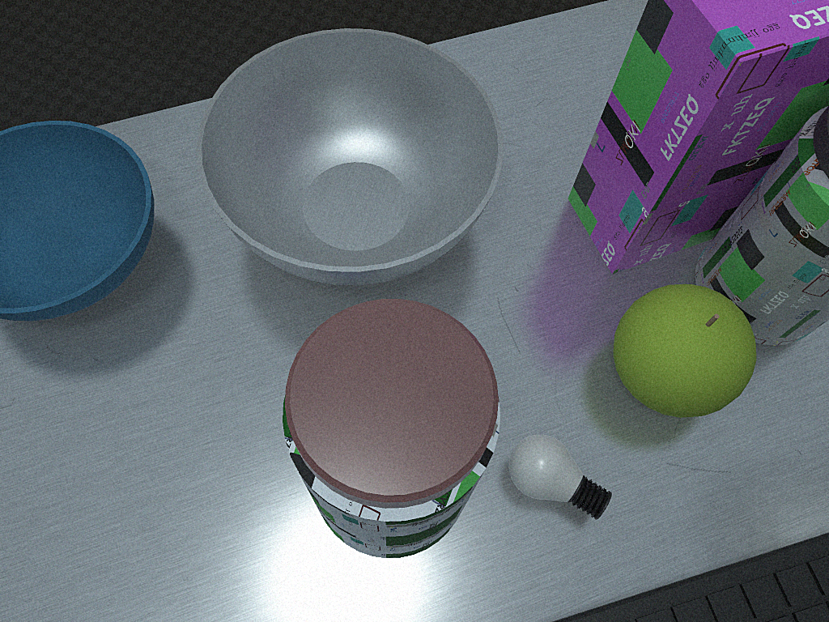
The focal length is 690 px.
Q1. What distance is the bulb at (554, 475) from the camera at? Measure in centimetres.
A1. 34.5 cm

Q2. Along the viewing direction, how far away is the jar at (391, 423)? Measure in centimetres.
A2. 23.7 cm

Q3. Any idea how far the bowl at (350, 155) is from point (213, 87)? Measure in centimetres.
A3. 128.8 cm

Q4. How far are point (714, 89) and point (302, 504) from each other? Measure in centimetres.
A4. 28.2 cm

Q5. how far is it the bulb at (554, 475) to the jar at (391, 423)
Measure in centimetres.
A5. 14.1 cm

